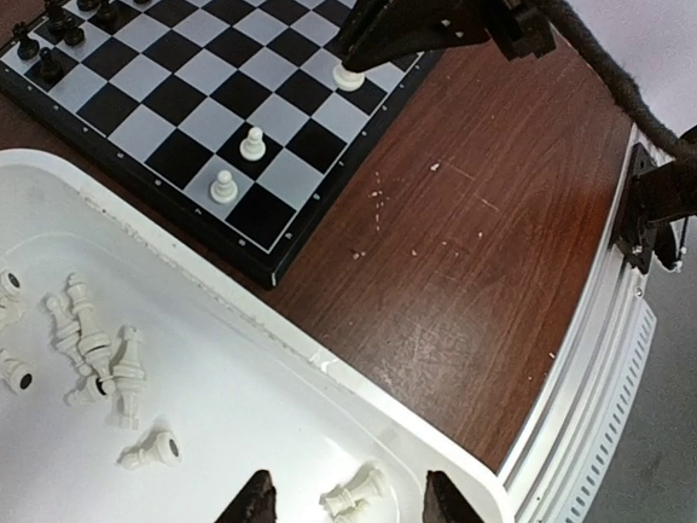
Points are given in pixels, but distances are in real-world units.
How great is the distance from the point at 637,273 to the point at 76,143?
528 millimetres

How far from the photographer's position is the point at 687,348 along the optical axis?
39.3cm

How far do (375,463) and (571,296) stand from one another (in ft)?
0.764

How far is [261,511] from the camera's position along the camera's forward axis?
7.5 centimetres

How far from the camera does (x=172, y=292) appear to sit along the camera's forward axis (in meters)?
0.191

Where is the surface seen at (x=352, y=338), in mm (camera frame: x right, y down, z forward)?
(2, 49, 253)

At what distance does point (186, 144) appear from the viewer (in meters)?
0.232

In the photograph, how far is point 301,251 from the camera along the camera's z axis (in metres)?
0.256

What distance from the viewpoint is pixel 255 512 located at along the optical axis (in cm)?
7.1

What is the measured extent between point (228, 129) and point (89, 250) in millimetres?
113

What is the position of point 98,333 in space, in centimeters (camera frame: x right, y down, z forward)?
(-13.5, 3.8, 18.8)

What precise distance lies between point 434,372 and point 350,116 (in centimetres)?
18.7

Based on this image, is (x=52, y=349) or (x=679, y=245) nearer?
(x=52, y=349)

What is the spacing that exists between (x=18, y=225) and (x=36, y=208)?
20 mm

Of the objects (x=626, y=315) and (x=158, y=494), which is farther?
(x=626, y=315)

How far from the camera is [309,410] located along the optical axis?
224mm

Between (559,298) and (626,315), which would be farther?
(626,315)

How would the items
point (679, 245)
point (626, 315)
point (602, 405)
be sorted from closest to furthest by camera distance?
point (602, 405) < point (626, 315) < point (679, 245)

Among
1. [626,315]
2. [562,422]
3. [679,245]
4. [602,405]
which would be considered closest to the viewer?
[562,422]

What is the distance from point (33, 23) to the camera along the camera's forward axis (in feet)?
0.690

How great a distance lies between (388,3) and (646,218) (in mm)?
405

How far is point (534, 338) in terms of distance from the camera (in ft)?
1.000

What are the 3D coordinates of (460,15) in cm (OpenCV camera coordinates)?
(5.1, -11.2, 15.8)
